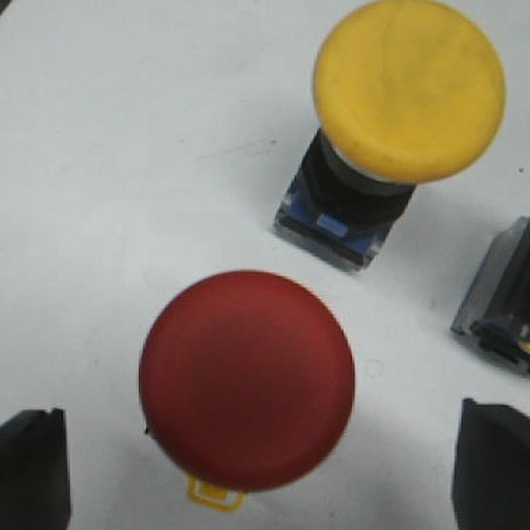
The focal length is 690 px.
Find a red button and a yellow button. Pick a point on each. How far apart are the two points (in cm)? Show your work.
Red button: at (247, 366), depth ≈ 11.9 cm
Yellow button: at (408, 75), depth ≈ 13.3 cm
Offset in the image plane ≈ 6.3 cm
Depth offset = 13.3 − 11.9 = 1.4 cm
Total distance = √(offset in the image plane² + depth offset²) = √(6.3² + 1.4²) = 6.5 cm
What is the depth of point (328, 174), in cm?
16.3
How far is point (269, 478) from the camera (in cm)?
11.6
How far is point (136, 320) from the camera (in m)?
0.195
